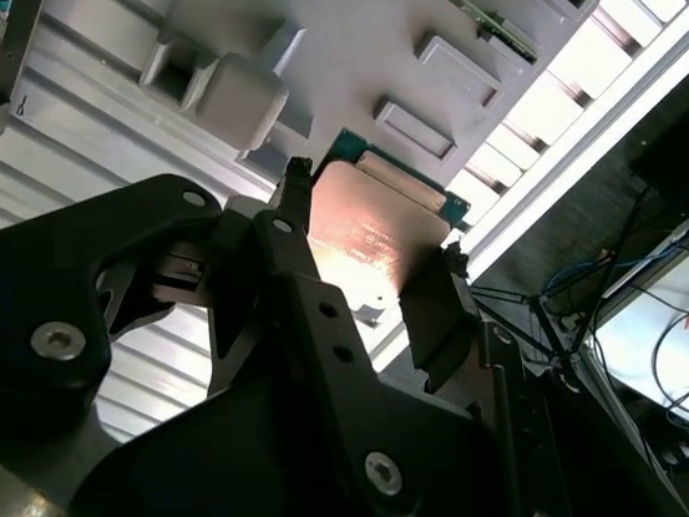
The photo places the spot at pixel column 680, row 297 at a depth of 131 centimeters.
Between the spot at pixel column 649, row 131 and the spot at pixel column 79, row 54, the greater distance from the camera belongs to the spot at pixel column 649, row 131.
Between the spot at pixel column 214, row 216 and the spot at pixel column 1, row 86, the one that lies farther from the camera is the spot at pixel column 1, row 86.
The spot at pixel column 14, row 21 is at a depth of 29 centimeters.
Seen from the camera, the spot at pixel column 558, row 82 lies at a depth of 33 centimeters.
distance from the spot at pixel column 558, row 82 to the spot at pixel column 1, row 86 is roughly 37 centimeters
